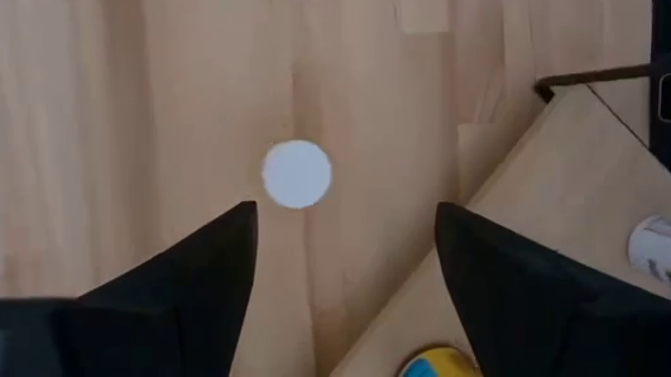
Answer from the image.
Teleop here, how wide is the white cap near (297, 173) so I can set the jaws?
[A] 0.9 centimeters
[B] 4.5 centimeters
[C] 9.9 centimeters
[D] 2.1 centimeters

B

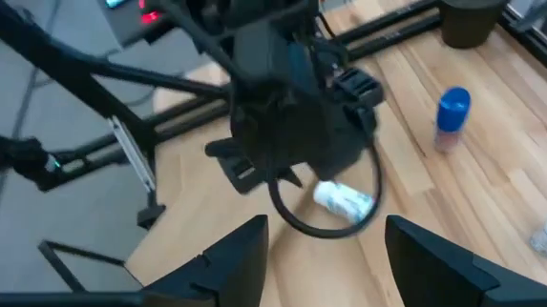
Teleop here, how wide is the blue cap near (454, 101) so I can set the jaws?
[A] 2.3 centimeters
[B] 3.7 centimeters

B

